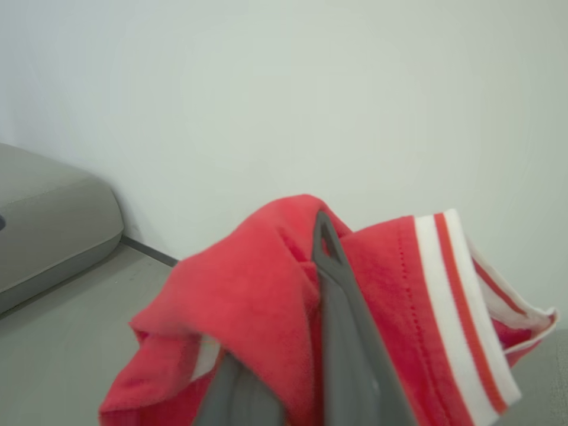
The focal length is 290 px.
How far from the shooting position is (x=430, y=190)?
1.555ft

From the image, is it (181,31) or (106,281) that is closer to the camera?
(181,31)

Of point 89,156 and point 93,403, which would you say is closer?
point 93,403

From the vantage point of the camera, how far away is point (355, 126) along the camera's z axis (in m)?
0.504

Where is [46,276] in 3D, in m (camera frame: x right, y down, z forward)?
(-0.764, 0.205, 0.951)

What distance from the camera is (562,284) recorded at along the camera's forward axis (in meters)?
0.413

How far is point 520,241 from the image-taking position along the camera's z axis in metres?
0.425

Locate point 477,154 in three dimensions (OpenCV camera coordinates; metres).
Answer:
(0.280, -0.085, 0.414)

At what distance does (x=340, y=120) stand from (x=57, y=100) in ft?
3.699

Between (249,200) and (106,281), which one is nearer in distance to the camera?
(249,200)

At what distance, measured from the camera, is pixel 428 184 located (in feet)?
1.549

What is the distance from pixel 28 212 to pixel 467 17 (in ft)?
3.711

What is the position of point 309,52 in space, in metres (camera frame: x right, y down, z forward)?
(0.045, -0.273, 0.495)

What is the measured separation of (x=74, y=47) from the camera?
882 mm

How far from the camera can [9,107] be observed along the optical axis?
4.320 feet

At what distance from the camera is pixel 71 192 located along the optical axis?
0.973m

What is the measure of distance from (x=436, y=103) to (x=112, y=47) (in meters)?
0.830

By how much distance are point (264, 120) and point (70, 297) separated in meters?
0.864

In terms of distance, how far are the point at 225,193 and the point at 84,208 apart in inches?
22.85

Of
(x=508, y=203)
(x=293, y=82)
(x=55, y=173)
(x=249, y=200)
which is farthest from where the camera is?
(x=55, y=173)

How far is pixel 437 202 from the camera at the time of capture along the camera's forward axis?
47.4 cm

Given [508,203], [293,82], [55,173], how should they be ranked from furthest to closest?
1. [55,173]
2. [293,82]
3. [508,203]

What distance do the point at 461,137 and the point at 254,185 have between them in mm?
435
